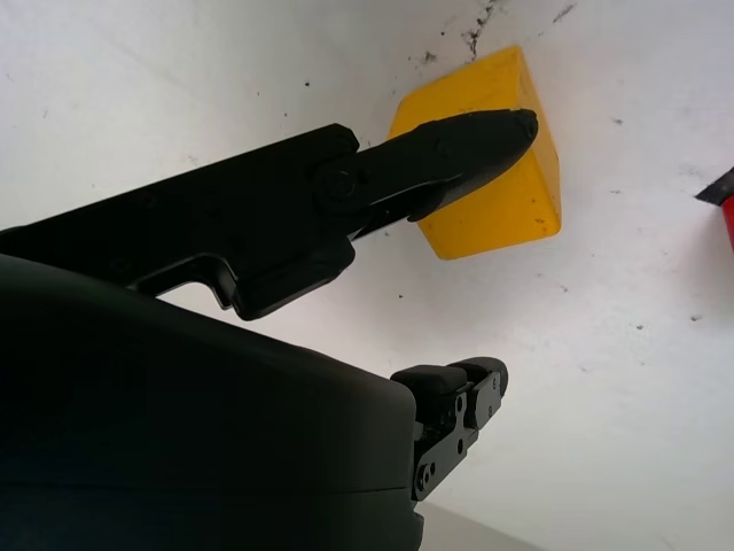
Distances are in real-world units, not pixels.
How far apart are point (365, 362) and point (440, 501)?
360 millimetres

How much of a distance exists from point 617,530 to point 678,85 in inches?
20.48

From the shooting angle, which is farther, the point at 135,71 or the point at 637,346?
the point at 637,346

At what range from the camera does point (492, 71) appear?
0.496 ft

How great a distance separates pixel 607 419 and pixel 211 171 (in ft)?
1.098

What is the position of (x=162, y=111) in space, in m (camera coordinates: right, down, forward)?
(-0.111, -0.085, 0.231)

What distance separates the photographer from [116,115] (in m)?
0.243

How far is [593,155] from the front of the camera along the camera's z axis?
0.177 meters

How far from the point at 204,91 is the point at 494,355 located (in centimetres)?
23.3

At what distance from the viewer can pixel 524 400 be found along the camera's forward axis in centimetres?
33.8

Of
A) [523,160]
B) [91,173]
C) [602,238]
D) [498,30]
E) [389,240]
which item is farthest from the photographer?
[91,173]

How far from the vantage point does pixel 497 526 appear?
2.080ft

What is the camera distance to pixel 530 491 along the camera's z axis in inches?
18.94

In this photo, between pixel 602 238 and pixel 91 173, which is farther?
pixel 91 173

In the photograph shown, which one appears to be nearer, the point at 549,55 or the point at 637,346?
the point at 549,55

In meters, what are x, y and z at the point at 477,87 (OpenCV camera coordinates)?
(0.034, -0.063, 0.150)

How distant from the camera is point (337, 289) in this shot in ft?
0.998

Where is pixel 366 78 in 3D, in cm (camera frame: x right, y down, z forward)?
(-0.4, -8.0, 18.2)

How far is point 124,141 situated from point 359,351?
0.712 ft

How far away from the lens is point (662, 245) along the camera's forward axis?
0.198 metres

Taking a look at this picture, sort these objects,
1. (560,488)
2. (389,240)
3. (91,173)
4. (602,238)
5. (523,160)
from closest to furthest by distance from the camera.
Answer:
(523,160), (602,238), (389,240), (91,173), (560,488)

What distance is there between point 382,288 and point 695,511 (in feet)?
1.189

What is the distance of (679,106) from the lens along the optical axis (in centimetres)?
15.3
